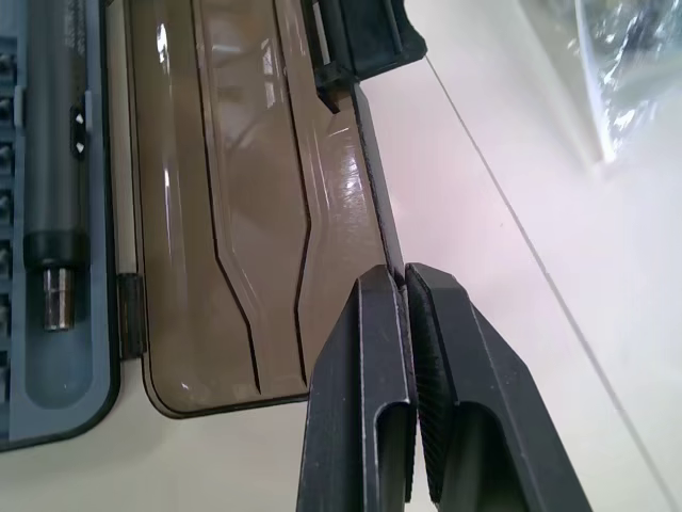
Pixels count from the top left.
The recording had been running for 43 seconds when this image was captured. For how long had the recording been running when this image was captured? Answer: 43 seconds
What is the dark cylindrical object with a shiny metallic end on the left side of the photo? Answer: It appears to be a screwdriver handle.
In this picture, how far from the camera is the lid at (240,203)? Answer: 13.4 cm
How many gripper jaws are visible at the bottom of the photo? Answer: There are two gripper jaws visible.
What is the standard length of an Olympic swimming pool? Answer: 50 metres
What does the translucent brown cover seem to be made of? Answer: Clear tinted plastic
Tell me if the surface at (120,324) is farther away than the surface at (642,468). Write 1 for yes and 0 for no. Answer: 0
